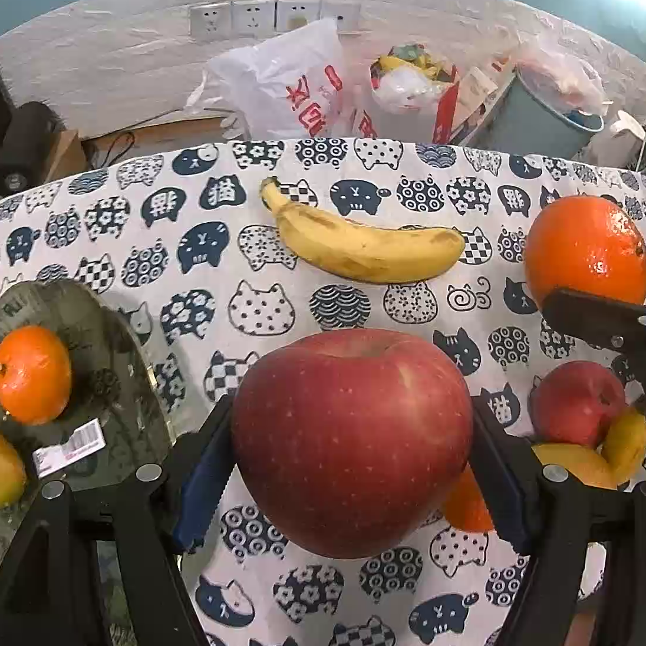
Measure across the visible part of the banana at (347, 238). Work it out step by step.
Physical span ~ 13.0 cm
Edges: (273, 217), (451, 268)
Apparent span = sqrt((451 - 273)**2 + (268 - 217)**2) = 185 px
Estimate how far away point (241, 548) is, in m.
0.158
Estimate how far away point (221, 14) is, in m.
0.504
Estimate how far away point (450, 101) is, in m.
0.590
